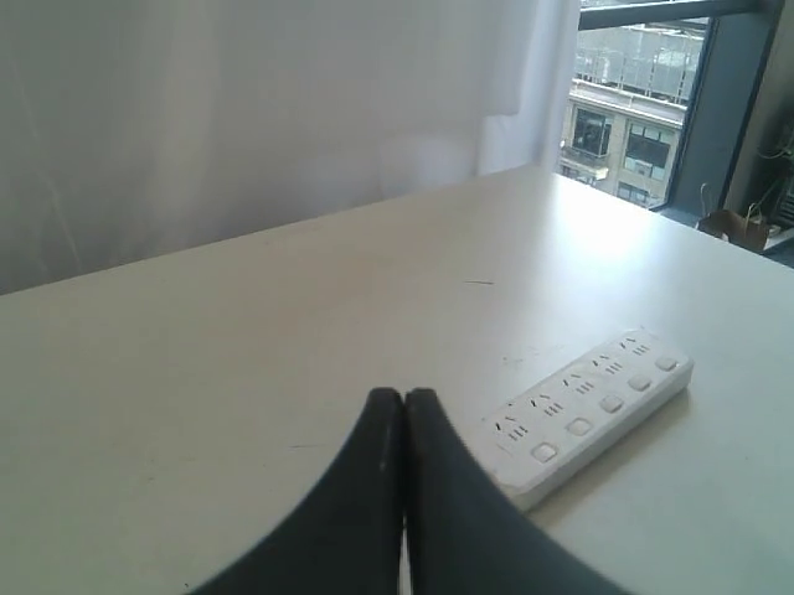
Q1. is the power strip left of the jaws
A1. no

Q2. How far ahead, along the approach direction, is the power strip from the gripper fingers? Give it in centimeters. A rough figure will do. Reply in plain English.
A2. Counting only the direction the gripper points, the power strip is ahead of the jaw tips by 30 centimetres.

